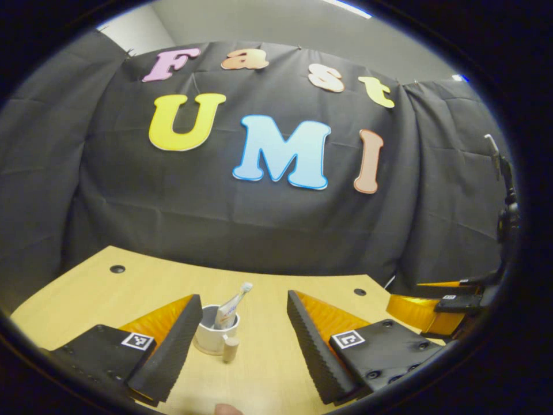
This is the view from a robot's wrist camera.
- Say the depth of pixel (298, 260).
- 33.9 in or so.
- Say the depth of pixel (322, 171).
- 32.3 in or so.
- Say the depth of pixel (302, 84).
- 29.9 in or so.
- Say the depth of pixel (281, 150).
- 30.8 in or so.
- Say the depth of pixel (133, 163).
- 25.7 in or so.
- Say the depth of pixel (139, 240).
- 28.3 in or so.
